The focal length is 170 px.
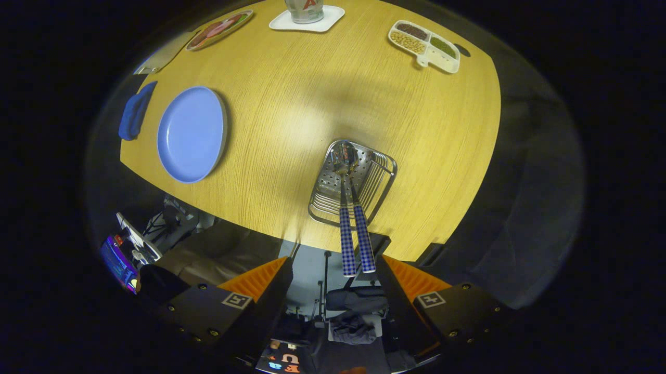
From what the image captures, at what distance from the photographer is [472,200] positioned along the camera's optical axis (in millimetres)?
307

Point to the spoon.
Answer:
(346, 238)

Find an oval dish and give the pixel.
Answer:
(219, 29)

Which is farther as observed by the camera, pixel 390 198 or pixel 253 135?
pixel 390 198

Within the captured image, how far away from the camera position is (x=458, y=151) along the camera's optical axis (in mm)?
264

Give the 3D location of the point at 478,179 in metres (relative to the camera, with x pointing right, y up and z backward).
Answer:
(0.322, 0.036, -0.286)

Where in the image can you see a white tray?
(320, 25)

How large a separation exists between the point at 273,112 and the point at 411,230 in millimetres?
365

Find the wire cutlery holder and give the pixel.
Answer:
(384,182)

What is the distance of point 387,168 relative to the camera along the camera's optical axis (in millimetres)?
273

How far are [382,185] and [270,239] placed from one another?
20.94 inches

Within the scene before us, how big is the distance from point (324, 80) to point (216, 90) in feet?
0.688

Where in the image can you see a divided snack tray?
[425,45]

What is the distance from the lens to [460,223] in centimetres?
33.0

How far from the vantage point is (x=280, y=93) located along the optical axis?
222 mm

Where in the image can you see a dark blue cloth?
(135, 109)

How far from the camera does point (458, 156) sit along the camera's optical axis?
26.7cm

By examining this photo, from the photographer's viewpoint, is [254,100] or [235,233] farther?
[235,233]

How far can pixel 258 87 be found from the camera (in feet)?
0.695

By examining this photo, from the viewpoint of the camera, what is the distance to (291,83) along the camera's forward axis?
0.216 metres

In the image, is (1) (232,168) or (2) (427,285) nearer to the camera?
(2) (427,285)

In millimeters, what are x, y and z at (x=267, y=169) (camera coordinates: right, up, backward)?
(-118, 47, -270)

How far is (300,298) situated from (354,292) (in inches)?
43.15
